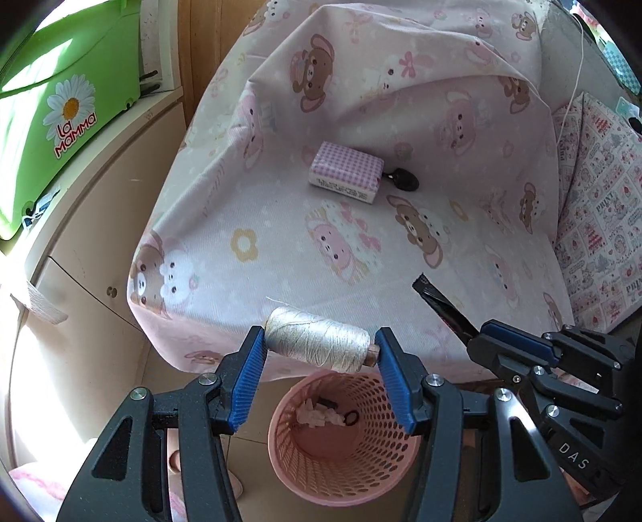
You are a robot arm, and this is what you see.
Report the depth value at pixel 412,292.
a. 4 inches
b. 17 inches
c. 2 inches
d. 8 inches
d. 8 inches
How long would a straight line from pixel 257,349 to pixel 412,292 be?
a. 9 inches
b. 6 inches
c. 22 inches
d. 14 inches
b. 6 inches
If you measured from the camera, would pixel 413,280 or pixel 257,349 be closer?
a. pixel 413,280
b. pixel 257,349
b. pixel 257,349
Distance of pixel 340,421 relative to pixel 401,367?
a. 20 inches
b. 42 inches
a. 20 inches
